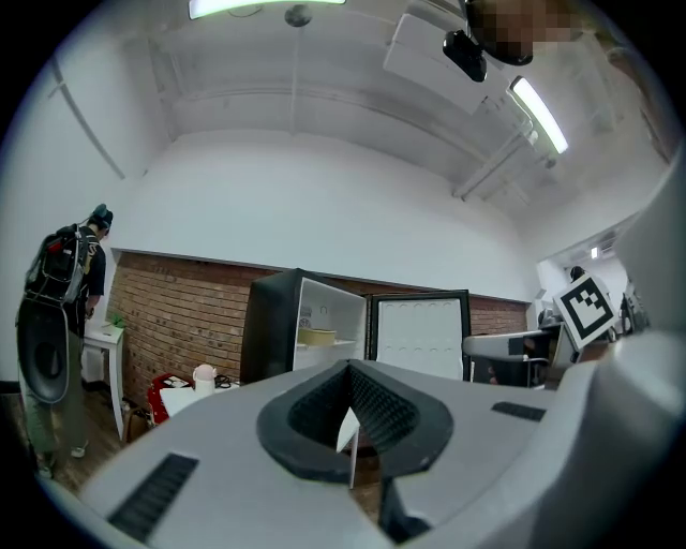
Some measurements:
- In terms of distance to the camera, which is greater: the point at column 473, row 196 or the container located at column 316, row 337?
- The point at column 473, row 196 sits farther back.
